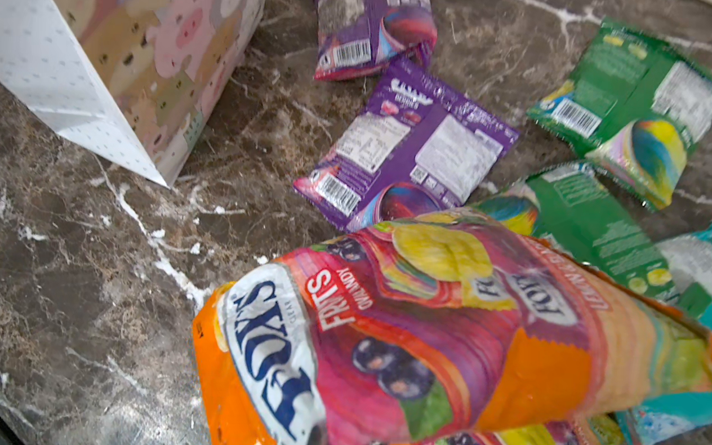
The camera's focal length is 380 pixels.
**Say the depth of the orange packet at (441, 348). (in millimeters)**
around 94 millimeters

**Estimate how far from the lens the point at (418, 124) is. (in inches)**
around 13.5 inches

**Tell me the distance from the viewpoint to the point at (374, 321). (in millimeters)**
around 104 millimeters

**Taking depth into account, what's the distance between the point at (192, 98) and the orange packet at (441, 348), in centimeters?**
around 29.0 centimeters

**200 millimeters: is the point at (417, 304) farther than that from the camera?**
no

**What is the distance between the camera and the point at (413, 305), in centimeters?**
around 10.8 centimeters

